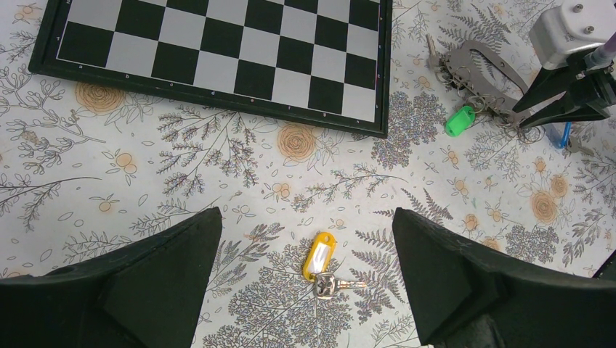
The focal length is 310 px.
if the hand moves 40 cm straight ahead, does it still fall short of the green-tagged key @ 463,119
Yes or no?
No.
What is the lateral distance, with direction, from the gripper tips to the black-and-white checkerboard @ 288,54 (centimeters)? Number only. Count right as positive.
-1.9
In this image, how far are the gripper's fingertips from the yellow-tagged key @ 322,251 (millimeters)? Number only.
159
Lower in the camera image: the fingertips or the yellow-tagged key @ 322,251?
The yellow-tagged key @ 322,251.
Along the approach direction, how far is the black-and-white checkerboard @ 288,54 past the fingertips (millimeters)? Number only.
210
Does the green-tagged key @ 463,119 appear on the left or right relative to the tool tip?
right
